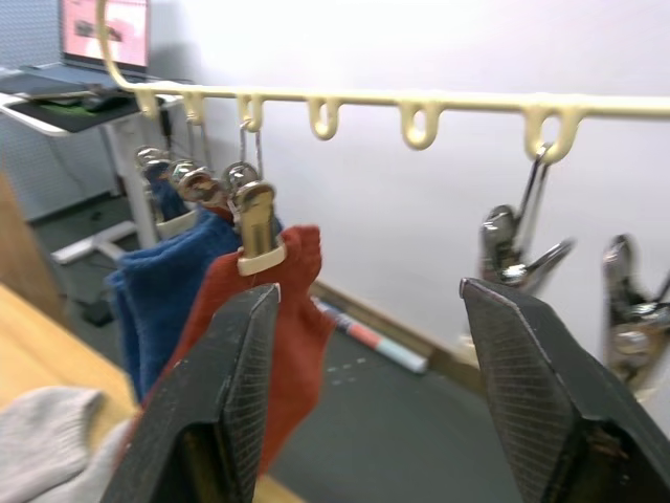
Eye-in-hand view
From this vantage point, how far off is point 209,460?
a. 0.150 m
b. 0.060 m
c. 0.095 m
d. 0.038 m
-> b.
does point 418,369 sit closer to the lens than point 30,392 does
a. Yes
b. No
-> b.
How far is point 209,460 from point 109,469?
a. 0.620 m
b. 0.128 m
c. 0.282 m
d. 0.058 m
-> c.
